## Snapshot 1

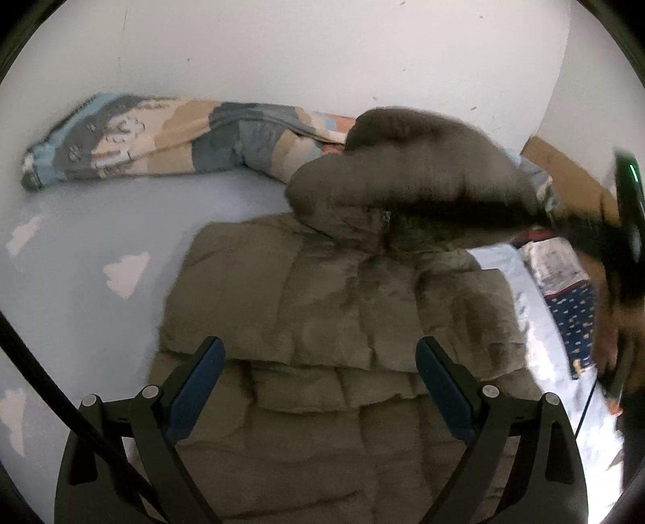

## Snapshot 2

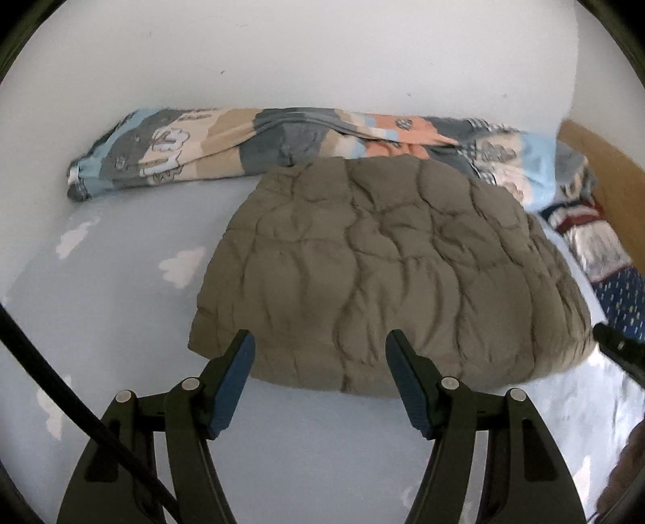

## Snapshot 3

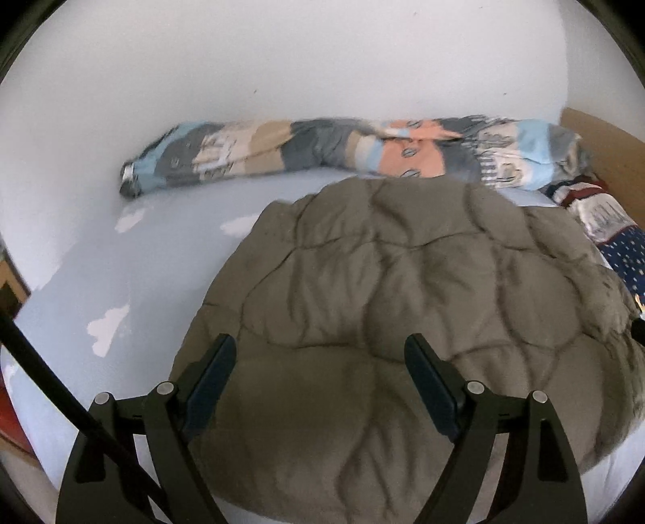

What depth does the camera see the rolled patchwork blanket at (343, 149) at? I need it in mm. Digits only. 618
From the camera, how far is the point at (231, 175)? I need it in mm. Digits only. 673
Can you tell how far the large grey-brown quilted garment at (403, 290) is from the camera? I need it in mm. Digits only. 158
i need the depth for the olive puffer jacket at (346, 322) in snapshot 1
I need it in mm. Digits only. 211
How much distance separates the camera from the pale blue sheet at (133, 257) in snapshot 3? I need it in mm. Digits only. 397
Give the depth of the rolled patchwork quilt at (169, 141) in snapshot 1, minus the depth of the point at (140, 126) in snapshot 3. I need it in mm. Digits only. -284
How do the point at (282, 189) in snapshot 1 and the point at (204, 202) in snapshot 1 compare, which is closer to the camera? point at (204, 202) in snapshot 1
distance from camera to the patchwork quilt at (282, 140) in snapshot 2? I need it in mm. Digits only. 500
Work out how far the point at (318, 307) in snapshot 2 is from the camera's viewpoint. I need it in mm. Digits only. 202
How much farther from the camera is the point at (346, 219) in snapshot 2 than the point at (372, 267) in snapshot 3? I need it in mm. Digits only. 88
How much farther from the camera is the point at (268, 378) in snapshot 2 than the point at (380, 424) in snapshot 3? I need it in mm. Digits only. 83
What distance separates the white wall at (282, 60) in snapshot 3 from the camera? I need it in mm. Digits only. 805
